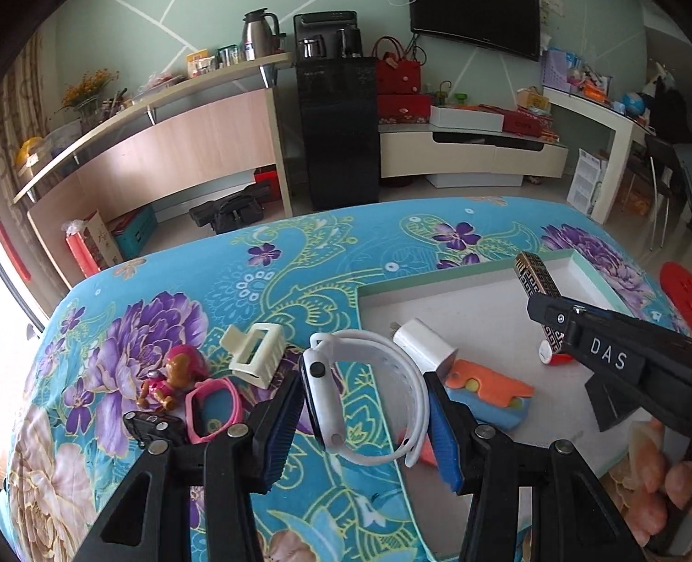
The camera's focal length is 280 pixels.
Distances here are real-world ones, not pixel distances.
The direct distance between the point at column 334, row 425 and the point at column 423, row 336 works out to 12.5 centimetres.
The straight-line distance between the point at column 344, row 200 and the point at column 487, row 165 is 81.9 centimetres.
The depth at the point at column 409, row 92 is 118.3 centimetres.
The range from the camera to the point at column 344, row 200 is 130.1 centimetres.
Between the point at column 258, row 156 and the point at column 423, row 336, the one lying at greater depth is the point at column 258, row 156.
Comparing how far the point at column 487, row 165 and the point at column 334, row 425 are from the camera, the farther is the point at column 487, row 165.
The distance from the point at column 258, row 156 to the point at column 409, row 92 is 82.2 centimetres.
